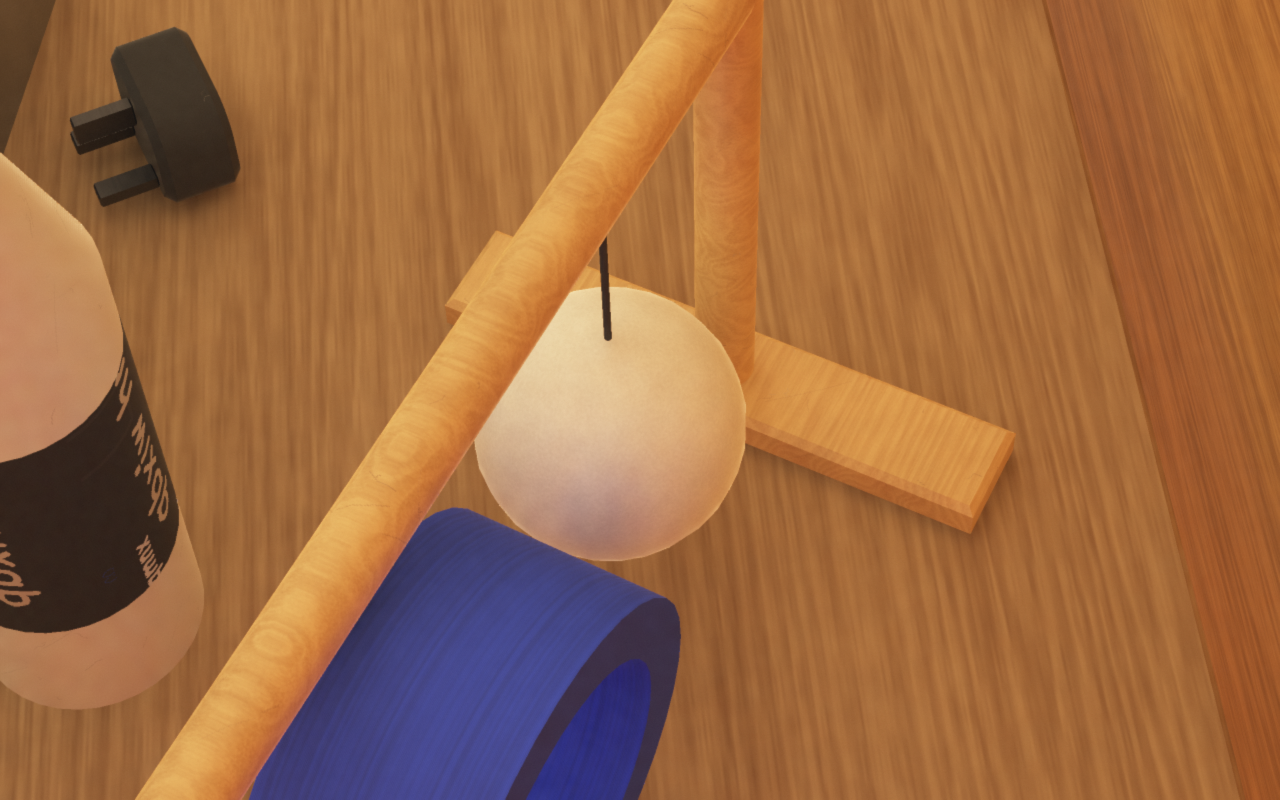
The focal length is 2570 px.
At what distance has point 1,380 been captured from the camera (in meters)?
0.549

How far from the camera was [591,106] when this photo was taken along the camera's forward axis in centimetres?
77.7

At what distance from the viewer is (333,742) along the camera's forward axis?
19.51 inches

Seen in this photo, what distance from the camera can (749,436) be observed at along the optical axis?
700 millimetres

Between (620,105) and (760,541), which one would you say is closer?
(620,105)

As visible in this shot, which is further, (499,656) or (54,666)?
(54,666)

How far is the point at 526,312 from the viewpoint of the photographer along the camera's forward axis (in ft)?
1.721

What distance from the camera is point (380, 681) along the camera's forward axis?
49.8cm

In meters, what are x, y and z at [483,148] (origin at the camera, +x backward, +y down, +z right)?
(-0.769, -0.075, -0.047)

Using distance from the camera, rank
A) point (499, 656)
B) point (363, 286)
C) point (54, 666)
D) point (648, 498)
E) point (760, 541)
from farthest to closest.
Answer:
point (363, 286), point (760, 541), point (54, 666), point (648, 498), point (499, 656)

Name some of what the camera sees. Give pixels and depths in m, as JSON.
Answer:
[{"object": "charger", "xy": [162, 121], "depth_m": 0.731}]

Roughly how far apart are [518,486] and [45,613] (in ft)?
0.396

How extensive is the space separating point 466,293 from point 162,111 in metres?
0.102

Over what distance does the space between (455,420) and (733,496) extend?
0.650ft

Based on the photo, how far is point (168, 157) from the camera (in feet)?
2.406

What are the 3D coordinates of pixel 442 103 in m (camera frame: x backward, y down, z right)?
(-0.779, -0.090, -0.060)

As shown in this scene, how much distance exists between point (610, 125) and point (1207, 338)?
0.286 m

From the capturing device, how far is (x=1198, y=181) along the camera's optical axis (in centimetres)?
76.6
